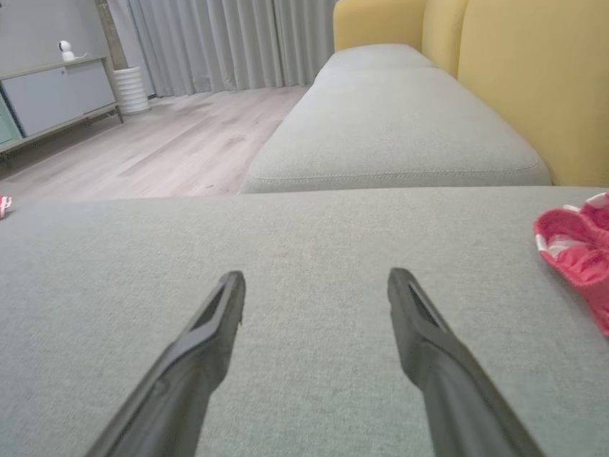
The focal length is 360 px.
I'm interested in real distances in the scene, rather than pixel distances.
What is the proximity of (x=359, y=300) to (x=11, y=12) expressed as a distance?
323.3cm

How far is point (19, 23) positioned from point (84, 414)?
10.514ft

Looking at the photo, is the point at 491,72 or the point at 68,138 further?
the point at 68,138

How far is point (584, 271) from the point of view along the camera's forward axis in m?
0.253

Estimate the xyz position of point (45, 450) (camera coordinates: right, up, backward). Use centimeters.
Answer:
(-15.3, -13.1, -19.8)

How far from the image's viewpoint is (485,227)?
33.6 cm

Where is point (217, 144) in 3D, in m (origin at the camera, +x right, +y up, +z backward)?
(-0.495, 0.476, -2.075)

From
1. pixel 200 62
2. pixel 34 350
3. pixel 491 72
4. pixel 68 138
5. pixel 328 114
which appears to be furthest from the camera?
pixel 200 62

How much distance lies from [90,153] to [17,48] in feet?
3.231

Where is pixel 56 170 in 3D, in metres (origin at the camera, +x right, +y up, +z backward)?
(-1.378, 0.320, -2.001)

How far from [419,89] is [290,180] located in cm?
60.4

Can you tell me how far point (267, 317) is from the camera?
25.9cm

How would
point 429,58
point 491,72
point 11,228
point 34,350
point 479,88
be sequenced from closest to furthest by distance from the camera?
point 34,350 → point 11,228 → point 491,72 → point 479,88 → point 429,58

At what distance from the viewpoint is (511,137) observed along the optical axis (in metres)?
0.651

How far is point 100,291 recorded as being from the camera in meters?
0.312

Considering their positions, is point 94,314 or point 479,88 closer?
point 94,314

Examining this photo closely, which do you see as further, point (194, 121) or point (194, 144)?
point (194, 121)

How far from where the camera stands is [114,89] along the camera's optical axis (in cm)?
283.4

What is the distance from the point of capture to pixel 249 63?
361.3 centimetres

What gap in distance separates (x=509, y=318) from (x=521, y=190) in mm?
249

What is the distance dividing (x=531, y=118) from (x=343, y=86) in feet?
2.019

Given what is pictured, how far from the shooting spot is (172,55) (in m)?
3.690

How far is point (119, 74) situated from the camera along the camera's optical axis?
9.632ft
